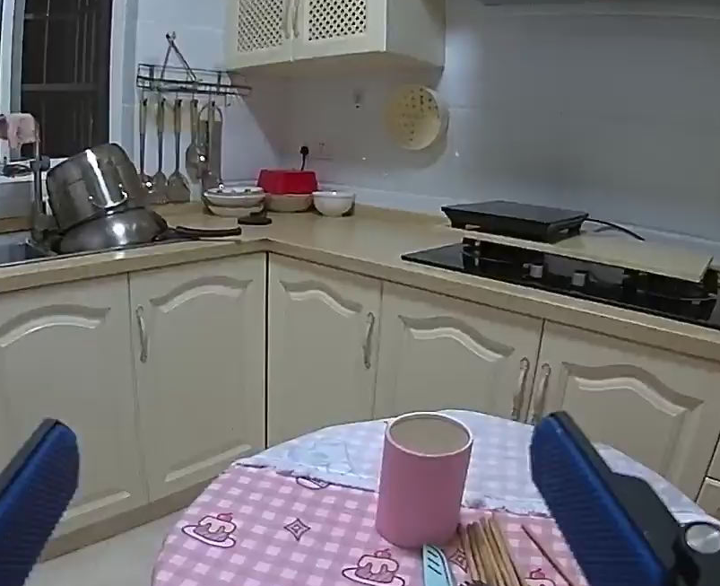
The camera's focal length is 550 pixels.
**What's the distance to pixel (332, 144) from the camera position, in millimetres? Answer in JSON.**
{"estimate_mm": 2120}

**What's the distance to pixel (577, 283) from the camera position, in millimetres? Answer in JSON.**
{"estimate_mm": 1106}

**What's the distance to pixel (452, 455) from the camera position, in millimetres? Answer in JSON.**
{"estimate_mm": 470}

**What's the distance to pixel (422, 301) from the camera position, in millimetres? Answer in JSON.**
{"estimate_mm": 1258}

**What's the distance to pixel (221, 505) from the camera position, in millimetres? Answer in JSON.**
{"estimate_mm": 534}

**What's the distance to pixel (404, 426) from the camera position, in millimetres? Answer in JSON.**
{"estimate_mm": 531}

